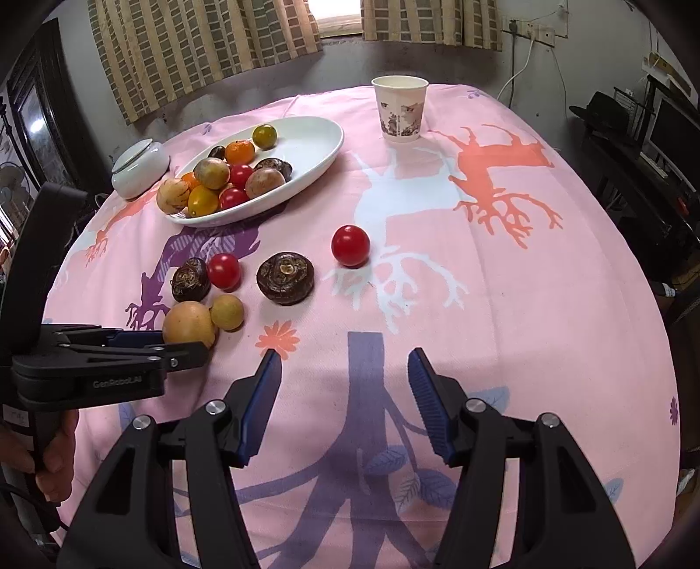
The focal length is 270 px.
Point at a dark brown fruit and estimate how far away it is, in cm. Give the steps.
Location: (285, 277)
Edges: (256, 278), (313, 278)
Size in pixels = 313 - 256 = 57 px
Physical size ≈ 4.4 cm
Distance from the camera = focal length · physical size / size in pixels = 270 · 4.4 / 57 = 20.8 cm
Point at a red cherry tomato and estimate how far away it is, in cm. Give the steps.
Location: (351, 241)
Edges: (350, 225), (350, 267)
Size in pixels = 267 - 225 = 42 px
Physical size ≈ 3.2 cm
Distance from the camera = focal length · physical size / size in pixels = 270 · 3.2 / 42 = 20.6 cm
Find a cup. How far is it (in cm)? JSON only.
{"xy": [399, 93], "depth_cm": 25.5}
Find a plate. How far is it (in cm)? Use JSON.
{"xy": [309, 143], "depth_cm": 34.3}
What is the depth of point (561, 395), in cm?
12.4
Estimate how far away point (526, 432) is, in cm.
6.5
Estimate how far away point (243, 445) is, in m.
0.065
